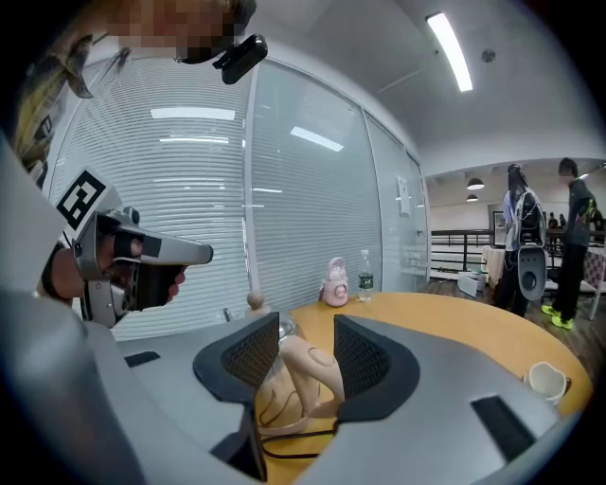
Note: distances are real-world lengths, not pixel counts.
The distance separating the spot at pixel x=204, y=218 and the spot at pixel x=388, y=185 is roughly 156.7 cm.
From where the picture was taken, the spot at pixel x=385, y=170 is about 125.9 cm away.
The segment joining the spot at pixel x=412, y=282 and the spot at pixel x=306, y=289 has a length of 189.8 cm.
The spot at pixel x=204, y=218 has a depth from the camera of 51.0 cm.
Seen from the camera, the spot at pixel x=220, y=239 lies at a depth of 54.8 cm.
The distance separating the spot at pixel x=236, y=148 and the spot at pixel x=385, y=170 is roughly 138.5 cm.
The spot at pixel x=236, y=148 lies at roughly 56.0 cm from the camera.
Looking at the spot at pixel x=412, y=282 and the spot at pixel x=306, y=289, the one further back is the spot at pixel x=412, y=282.
